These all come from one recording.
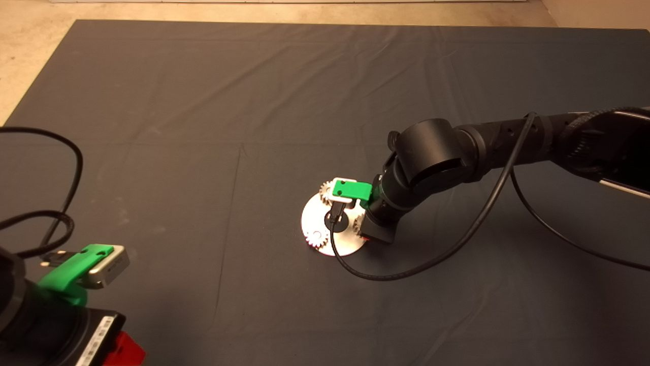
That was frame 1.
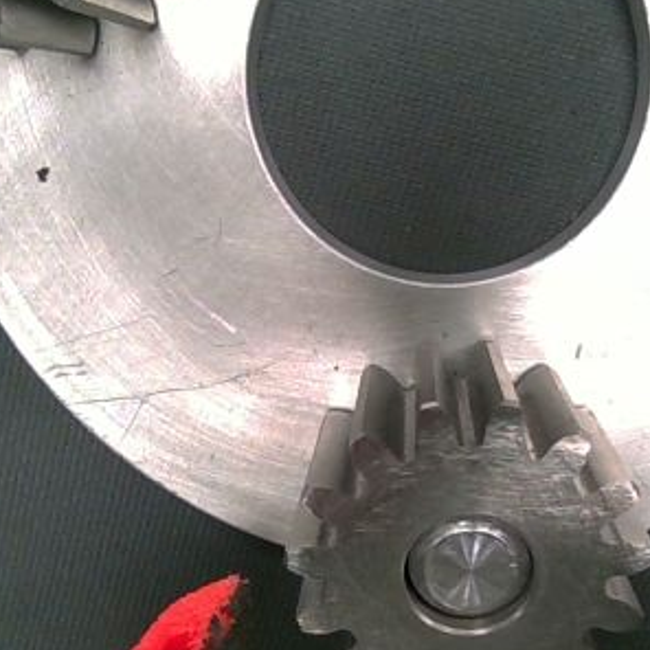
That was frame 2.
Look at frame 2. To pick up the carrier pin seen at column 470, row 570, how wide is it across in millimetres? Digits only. 14
